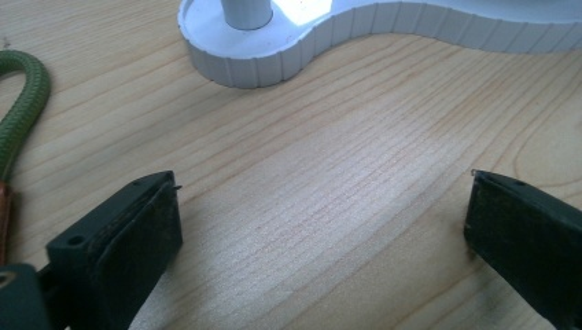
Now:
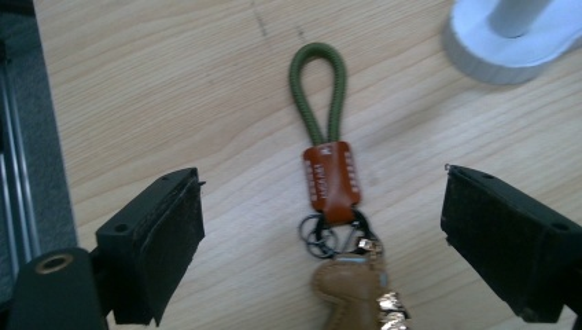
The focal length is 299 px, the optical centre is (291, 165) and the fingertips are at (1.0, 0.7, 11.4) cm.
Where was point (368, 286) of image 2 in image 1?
out of view
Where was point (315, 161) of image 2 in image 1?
out of view
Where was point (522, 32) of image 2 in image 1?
[264, 22]
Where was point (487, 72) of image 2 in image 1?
[224, 71]
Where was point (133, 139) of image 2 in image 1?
out of view
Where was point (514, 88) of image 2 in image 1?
[267, 91]
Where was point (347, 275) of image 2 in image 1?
out of view
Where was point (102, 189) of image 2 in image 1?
out of view
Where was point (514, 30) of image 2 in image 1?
[252, 20]
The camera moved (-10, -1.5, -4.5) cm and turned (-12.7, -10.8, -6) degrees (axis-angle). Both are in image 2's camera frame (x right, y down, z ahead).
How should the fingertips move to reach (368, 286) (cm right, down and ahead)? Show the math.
Match in image 1: out of view, so can't triangulate
Depth ~ 13.0 cm
Right of the camera = (x - centre x) * depth / focal length = (368 - 291) * 13.0 / 299 = 3.3 cm
Down from the camera = (y - centre y) * depth / focal length = (286 - 165) * 13.0 / 299 = 5.3 cm
From the fingertips = (right, down, depth) - fingertips = (3.3, 5.3, 13.0) - (1.0, 0.7, 11.4) = (2.3, 4.6, 1.6) cm
If I closed now, would that point be between the fingertips? no
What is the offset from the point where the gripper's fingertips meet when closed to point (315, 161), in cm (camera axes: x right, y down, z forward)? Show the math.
Match in image 1: out of view, so can't triangulate
Depth ~ 15.1 cm
Right of the camera = (x - centre x) * depth / focal length = (315 - 291) * 15.1 / 299 = 1.2 cm
Down from the camera = (y - centre y) * depth / focal length = (161 - 165) * 15.1 / 299 = -0.2 cm
From the fingertips = (right, down, depth) - fingertips = (1.2, -0.2, 15.1) - (1.0, 0.7, 11.4) = (0.2, -0.9, 3.7) cm
If I closed now, would that point be between the fingertips? no
